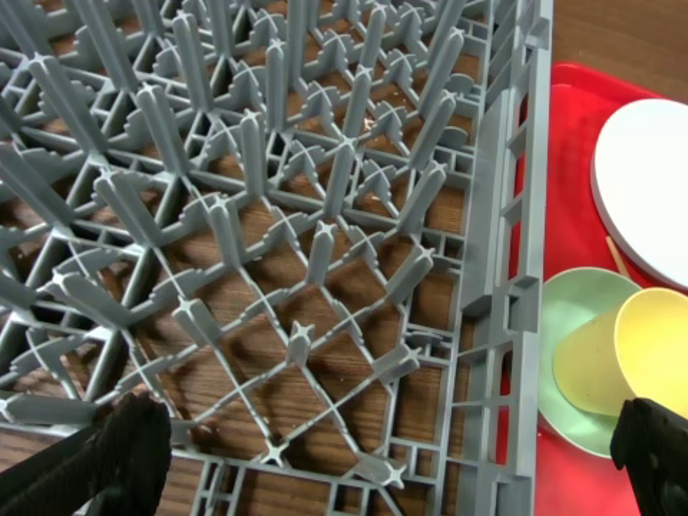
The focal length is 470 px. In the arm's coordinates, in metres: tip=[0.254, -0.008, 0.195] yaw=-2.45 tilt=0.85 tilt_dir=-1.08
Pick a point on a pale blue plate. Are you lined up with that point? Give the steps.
Pale blue plate: pixel (682, 194)
Spot straight below the gripper: (321, 433)
Gap right in the image ≈ 0.307 m
Gap up in the image ≈ 0.203 m
Image right, in the arm's axes = (cos(yaw), sin(yaw)) = (cos(-2.45), sin(-2.45)) = (-0.770, -0.638)
Image up, in the arm's axes = (-sin(yaw), cos(yaw)) = (0.638, -0.770)
Move = gap right × image right + gap up × image up = 0.307 × (-0.770, -0.638) + 0.203 × (0.638, -0.770) = (-0.107, -0.352) m
Goal = tip + move = (0.254, -0.008) + (-0.107, -0.352) = (0.147, -0.360) m
Distance to move = √((-0.107)² + (-0.352)²) = 0.368 m
Lined up (within 0.02 m)? 0.368 ≥ 0.02, so no
